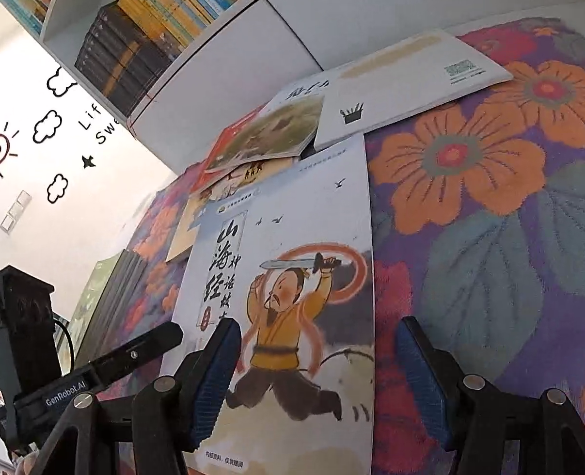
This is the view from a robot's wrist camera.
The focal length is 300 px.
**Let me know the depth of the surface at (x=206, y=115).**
0.566 metres

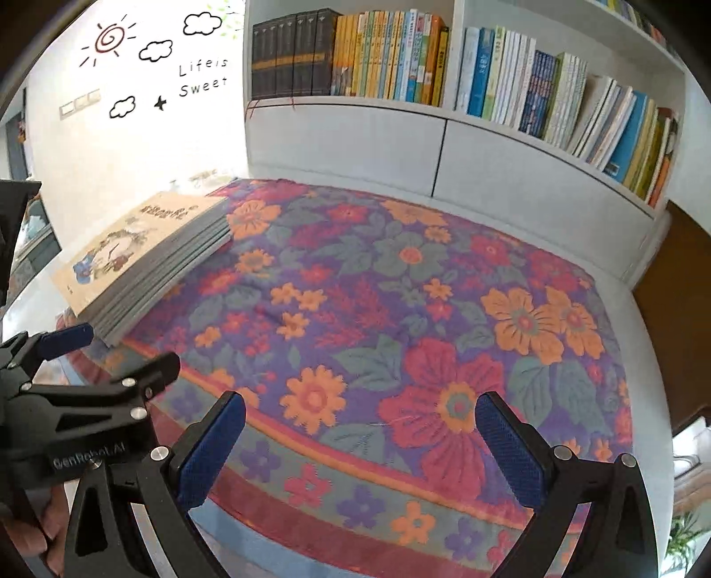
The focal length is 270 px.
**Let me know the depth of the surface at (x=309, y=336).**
0.241 metres

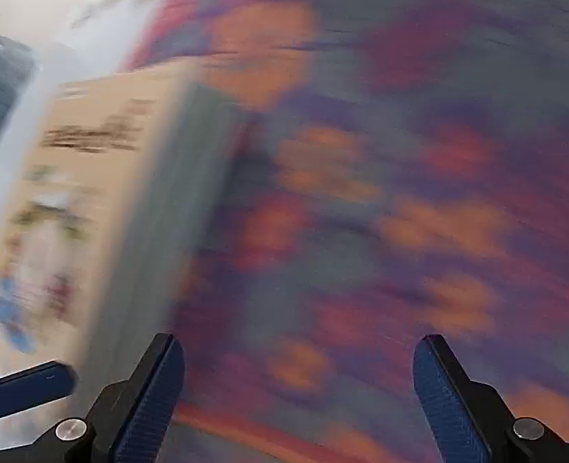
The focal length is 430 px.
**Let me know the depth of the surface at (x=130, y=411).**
0.083 metres

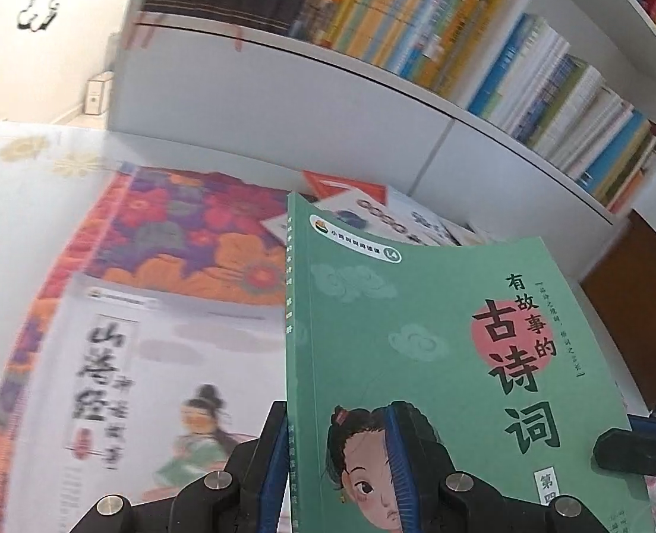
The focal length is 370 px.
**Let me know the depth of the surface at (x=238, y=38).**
0.413 metres

